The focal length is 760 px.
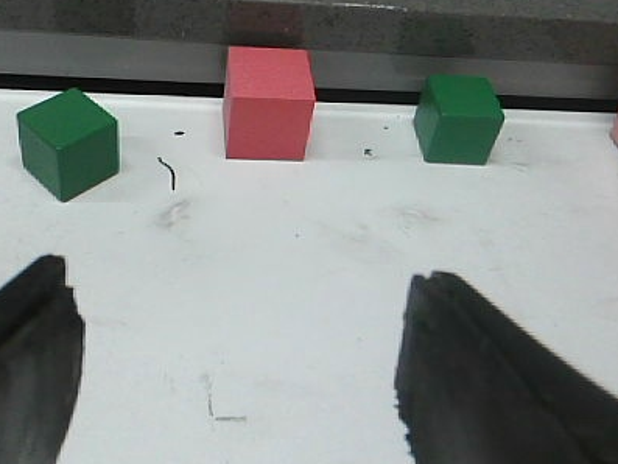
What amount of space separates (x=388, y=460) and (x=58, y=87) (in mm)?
372

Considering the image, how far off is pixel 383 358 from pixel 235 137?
0.19 m

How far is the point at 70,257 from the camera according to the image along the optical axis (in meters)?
0.48

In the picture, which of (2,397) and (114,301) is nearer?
(2,397)

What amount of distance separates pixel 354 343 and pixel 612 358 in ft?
0.52

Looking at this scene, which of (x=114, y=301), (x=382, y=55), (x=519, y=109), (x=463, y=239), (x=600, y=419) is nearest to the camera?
(x=600, y=419)

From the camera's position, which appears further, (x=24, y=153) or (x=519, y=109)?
(x=519, y=109)

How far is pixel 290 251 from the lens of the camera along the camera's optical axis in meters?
0.51

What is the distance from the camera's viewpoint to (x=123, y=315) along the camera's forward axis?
0.46m

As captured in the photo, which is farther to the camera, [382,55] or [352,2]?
[382,55]

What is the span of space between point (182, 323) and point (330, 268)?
0.10 meters

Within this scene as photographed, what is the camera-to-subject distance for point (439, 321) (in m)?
0.11

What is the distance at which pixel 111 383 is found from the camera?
1.404 ft

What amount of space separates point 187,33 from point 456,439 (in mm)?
499

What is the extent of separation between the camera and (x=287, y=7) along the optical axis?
546 mm

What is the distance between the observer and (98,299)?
462mm

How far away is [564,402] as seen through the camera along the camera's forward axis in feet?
0.27

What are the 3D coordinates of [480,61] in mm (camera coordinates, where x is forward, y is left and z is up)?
(608, -136, 136)

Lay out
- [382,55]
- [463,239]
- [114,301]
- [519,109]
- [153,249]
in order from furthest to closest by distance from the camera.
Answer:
[519,109] > [382,55] > [463,239] > [153,249] > [114,301]

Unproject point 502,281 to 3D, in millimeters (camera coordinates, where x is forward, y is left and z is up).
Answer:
(524, -127, -31)

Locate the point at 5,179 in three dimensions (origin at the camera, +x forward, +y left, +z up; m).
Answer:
(0.514, 0.209, 0.035)

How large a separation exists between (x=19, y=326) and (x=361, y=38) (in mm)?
517

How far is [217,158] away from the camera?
1.835 ft
